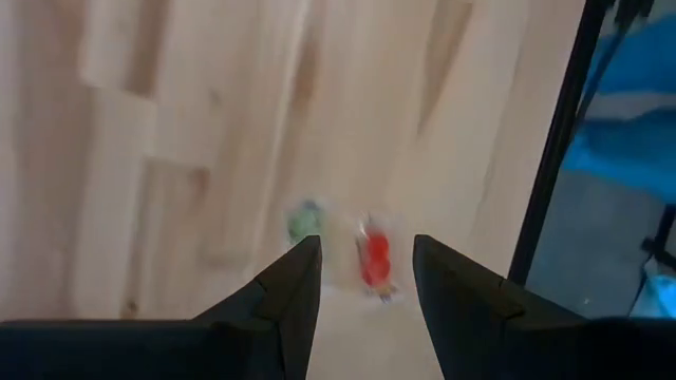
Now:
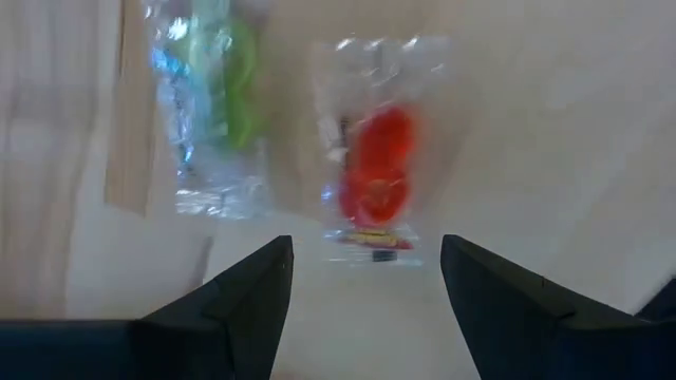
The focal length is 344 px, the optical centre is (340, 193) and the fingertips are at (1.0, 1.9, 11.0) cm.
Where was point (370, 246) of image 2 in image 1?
[376, 292]
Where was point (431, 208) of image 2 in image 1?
[403, 274]
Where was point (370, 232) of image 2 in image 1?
[376, 286]
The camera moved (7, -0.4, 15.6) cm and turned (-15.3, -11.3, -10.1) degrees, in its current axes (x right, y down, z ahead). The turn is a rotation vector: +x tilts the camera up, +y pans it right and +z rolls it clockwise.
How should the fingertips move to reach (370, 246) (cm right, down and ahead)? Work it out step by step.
Same point in image 1: (376, 292)
Lens distortion: small
Corrected for the turn = (376, 292) rotated by (15.3, 11.3, 10.1) degrees = (434, 210)
Disparity in x = 434 − 370 = 64 px
Pixels from centre = 434 − 340 = 94 px
Depth = (focal length × move right − pixels from centre × move ahead) / disparity = (344 × 7 − 94 × 15.6) / 64 = (2408 − 1466.4) / 64 = 941.6 / 64 = 14.7 cm
Right of the camera = (x − centre x) × depth / focal length = (370 − 340) × 14.7 / 344 = 1.3 cm
Down from the camera = (y − centre y) × depth / focal length = (246 − 193) × 14.7 / 344 = 2.3 cm
Offset = (right, down, depth) − fingertips = (1.3, 2.3, 14.7) − (1.0, 1.9, 11.0) = (0.3, 0.4, 3.7) cm
Would the fingertips close on that exact spot? no
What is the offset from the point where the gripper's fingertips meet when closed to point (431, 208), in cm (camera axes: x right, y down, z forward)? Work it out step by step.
Same point in image 1: (403, 274)
Lens distortion: small
Corrected for the turn = (403, 274) rotated by (15.3, 11.3, 10.1) degrees = (466, 199)
Disparity in x = 466 − 431 = 35 px
Pixels from centre = 466 − 340 = 126 px
Depth = (focal length × move right − pixels from centre × move ahead) / disparity = (344 × 7 − 126 × 15.6) / 35 = (2408 − 1965.6) / 35 = 442.4 / 35 = 12.6 cm
Right of the camera = (x − centre x) × depth / focal length = (431 − 340) × 12.6 / 344 = 3.3 cm
Down from the camera = (y − centre y) × depth / focal length = (208 − 193) × 12.6 / 344 = 0.5 cm
Offset = (right, down, depth) − fingertips = (3.3, 0.5, 12.6) − (1.0, 1.9, 11.0) = (2.3, -1.4, 1.6) cm
Would the fingertips close on that exact spot? no
